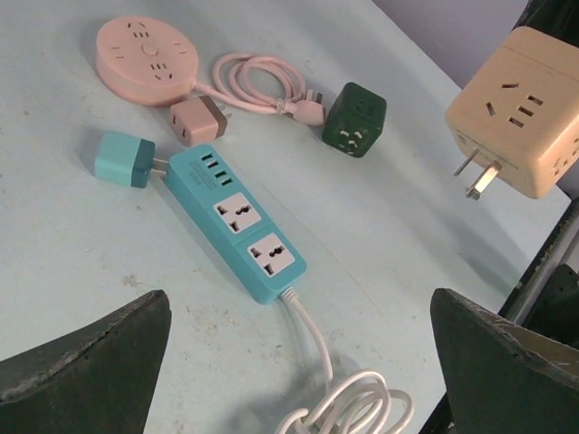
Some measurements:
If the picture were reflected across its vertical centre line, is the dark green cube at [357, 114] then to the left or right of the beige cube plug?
right
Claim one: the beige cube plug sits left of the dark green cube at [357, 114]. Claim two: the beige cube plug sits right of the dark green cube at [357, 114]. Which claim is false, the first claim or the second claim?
the first claim
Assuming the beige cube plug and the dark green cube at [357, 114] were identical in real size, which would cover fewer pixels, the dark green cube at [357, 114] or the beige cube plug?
the dark green cube
